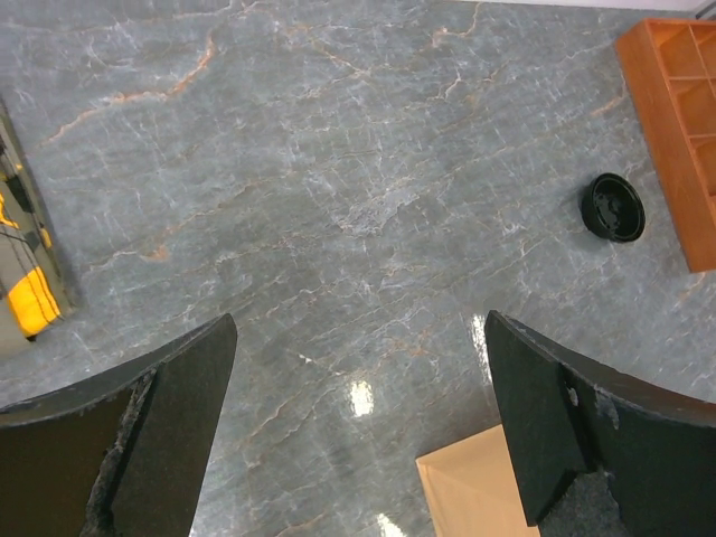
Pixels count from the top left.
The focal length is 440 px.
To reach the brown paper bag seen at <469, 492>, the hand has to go right.
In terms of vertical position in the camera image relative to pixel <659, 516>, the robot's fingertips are further up.
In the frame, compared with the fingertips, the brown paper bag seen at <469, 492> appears lower.
